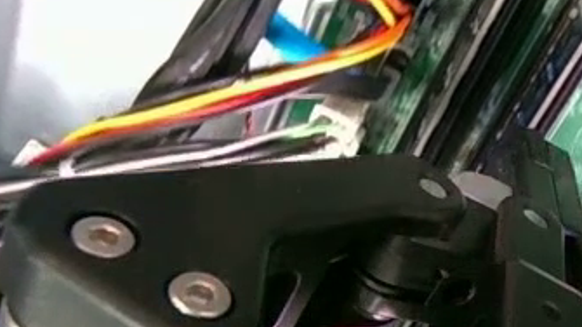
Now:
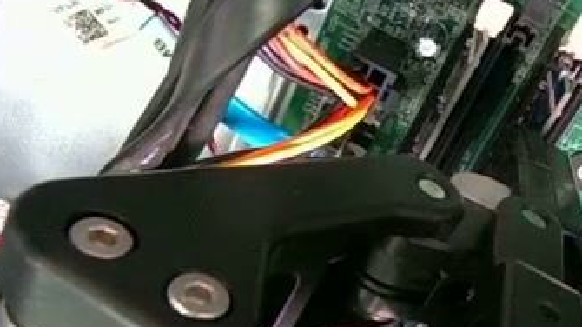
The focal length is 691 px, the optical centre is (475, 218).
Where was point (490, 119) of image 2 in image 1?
[520, 49]
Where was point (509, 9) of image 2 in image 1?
out of view
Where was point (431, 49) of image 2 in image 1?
out of view
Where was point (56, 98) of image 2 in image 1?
[90, 37]
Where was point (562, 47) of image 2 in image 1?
out of view
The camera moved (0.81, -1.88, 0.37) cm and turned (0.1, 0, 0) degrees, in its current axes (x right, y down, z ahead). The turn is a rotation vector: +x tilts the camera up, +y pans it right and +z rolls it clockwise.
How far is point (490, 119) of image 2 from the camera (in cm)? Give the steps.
Same point in image 1: (520, 49)
Lens distortion: small
With the camera's turn undone = (520, 49) rotated by (-0.1, 0, 0) degrees = (520, 50)
Disparity in y = 50 - 119 = -69 px
Pixels from centre = 50 - 218 = -168 px
Depth = (focal length * move down - pixels from centre * move ahead) / disparity = (691 * (-1.88) - (-168) * 0.37) / (-69) = (-1299.08 - (-62.16)) / (-69) = -1236.92 / (-69) = 17.9 cm
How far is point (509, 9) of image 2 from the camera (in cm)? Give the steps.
Same point in image 1: out of view, so can't triangulate
Depth by eye ~ 15.0 cm
